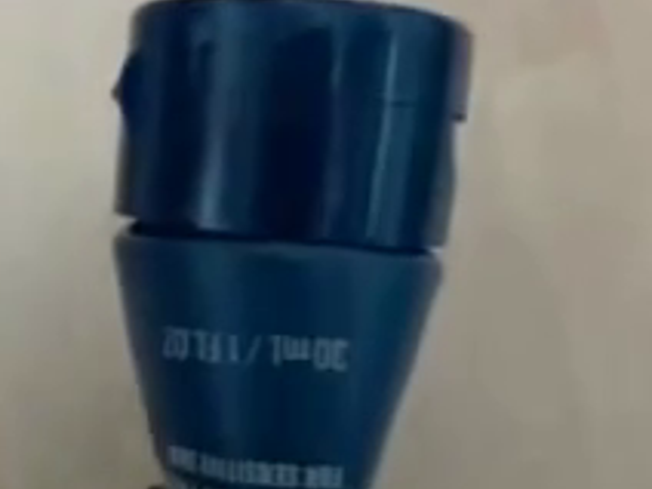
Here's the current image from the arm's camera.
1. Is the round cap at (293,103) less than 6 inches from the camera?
yes
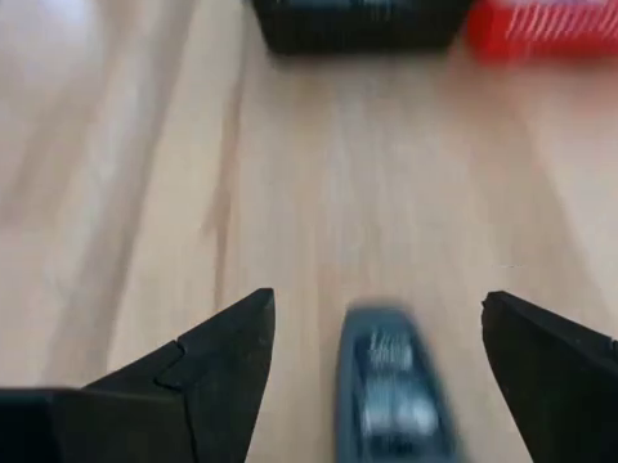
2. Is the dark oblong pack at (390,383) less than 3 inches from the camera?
no
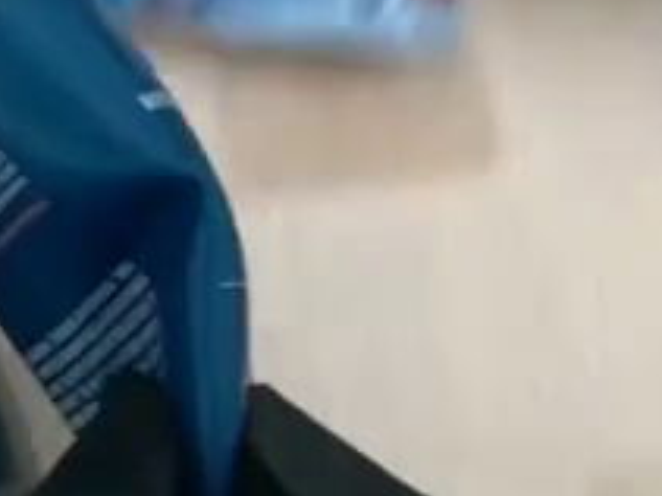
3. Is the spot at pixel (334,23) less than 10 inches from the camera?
yes
